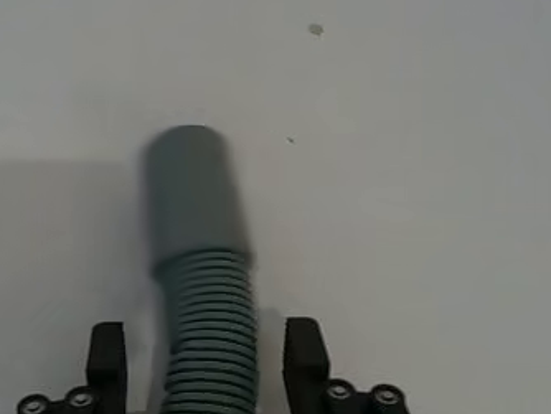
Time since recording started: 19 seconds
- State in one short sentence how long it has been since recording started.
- It has been 19 seconds since recording started.
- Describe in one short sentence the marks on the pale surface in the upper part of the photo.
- The pale surface has a couple of small dark specks on it.
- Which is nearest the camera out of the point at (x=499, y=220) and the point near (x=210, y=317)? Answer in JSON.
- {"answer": "point near (x=210, y=317)"}
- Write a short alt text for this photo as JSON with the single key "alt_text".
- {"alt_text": "A grey hose with a smooth end between two black gripper fingers, against a pale surface"}
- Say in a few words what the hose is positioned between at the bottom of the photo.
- Two black gripper fingers
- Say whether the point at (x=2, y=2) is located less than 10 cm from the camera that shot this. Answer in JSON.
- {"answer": false}
